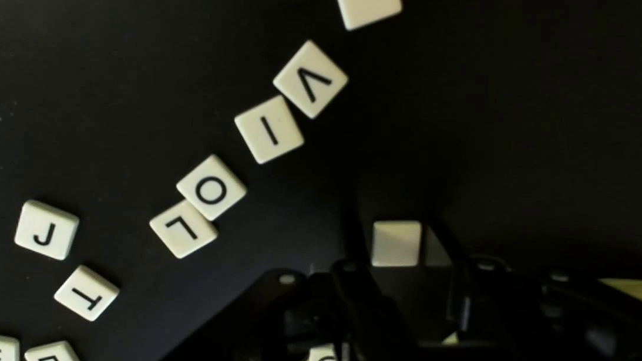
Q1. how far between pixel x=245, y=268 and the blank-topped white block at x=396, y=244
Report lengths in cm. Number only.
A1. 6.2

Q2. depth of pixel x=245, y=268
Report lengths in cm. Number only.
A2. 17.5

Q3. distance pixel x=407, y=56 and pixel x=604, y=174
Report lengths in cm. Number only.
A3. 9.2

